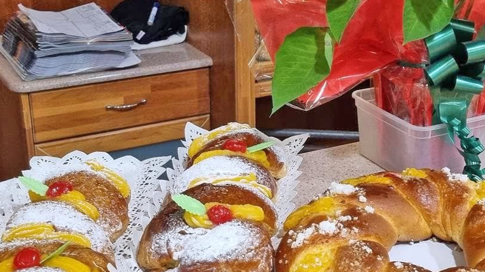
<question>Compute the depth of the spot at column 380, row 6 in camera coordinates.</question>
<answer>About 1087 millimeters.</answer>
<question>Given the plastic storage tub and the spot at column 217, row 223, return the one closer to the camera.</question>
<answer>The spot at column 217, row 223.</answer>
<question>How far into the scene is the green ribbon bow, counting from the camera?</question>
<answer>About 1119 millimeters.</answer>
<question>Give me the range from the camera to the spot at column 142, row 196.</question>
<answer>About 1152 millimeters.</answer>
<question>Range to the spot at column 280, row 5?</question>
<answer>About 1154 millimeters.</answer>
